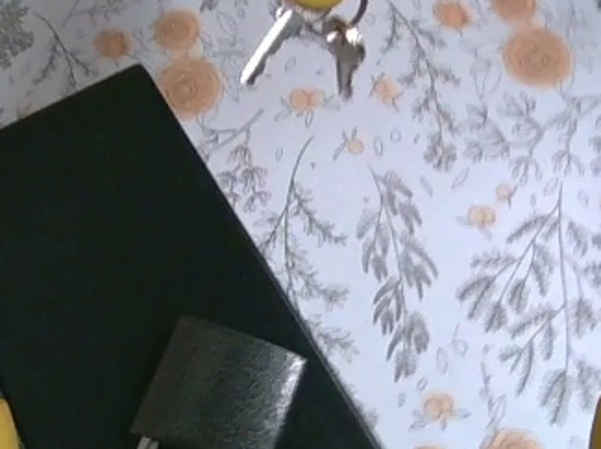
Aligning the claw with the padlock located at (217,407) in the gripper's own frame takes 0.02 m to the left and 0.04 m down.
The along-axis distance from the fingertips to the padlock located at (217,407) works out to 0.05 m.
